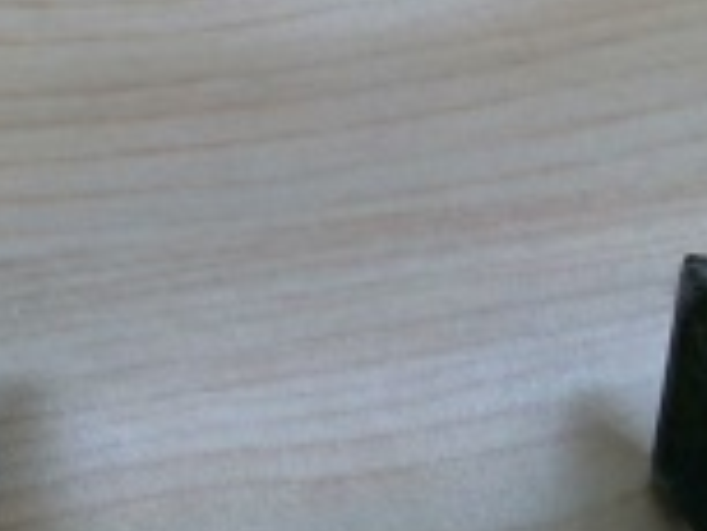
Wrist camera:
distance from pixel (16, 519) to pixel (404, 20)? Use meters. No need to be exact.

That's roughly 0.10 m.

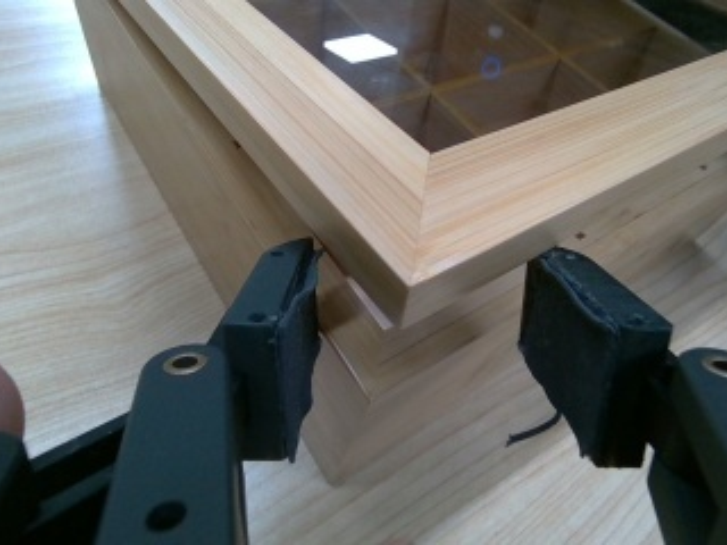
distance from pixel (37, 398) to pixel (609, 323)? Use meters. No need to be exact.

That's roughly 0.17 m.

